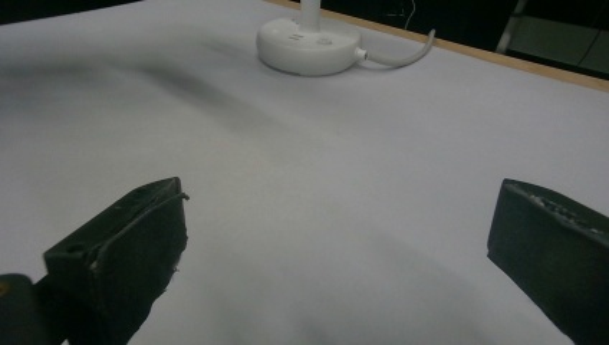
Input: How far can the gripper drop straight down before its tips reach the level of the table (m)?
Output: approximately 0.07 m
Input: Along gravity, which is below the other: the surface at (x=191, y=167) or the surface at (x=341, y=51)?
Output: the surface at (x=191, y=167)
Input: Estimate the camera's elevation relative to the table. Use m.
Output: approximately 0.15 m
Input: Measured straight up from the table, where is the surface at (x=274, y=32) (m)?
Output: approximately 0.03 m
